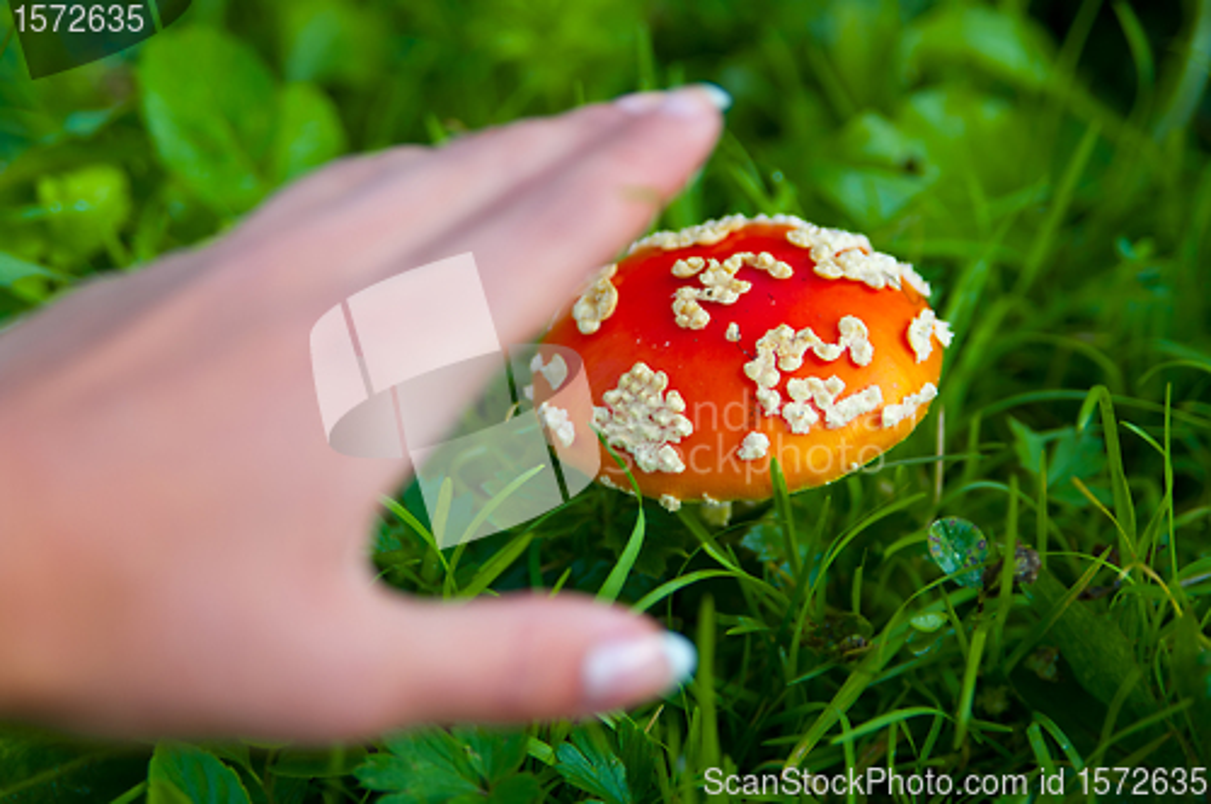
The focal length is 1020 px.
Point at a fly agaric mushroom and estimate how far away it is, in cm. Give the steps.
Pixel: (752, 357)
Edge pixels: (548, 342), (950, 337)
Size in the image = √((950 − 548)² + (342 − 337)²) = 402 px
Physical size ≈ 7.5 cm
Distance from the camera = focal length × physical size / size in the image = 1020 × 7.5 / 402 = 19.0 cm
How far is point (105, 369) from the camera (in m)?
0.169
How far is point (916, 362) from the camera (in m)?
0.196
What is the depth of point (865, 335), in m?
0.191
